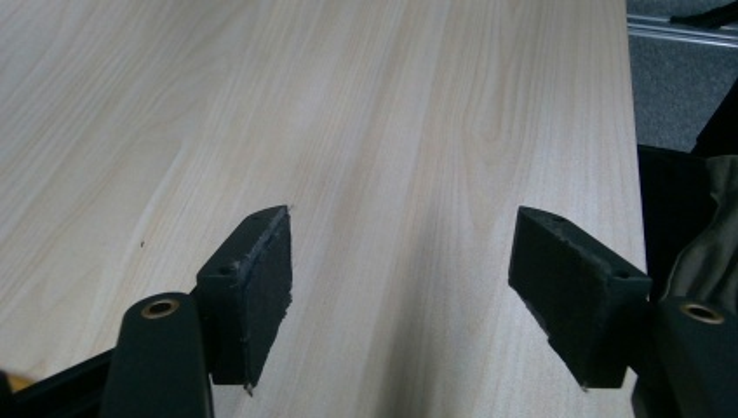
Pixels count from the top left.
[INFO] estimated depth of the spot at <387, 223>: 0.176 m
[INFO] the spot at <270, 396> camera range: 0.146 m
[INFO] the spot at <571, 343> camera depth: 0.079 m
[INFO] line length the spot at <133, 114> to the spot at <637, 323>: 0.245 m
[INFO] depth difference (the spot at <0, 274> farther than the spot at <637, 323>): 0.104 m
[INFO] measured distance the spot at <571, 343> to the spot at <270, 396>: 0.114 m
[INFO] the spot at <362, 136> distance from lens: 0.199 m
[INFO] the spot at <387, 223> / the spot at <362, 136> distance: 0.052 m
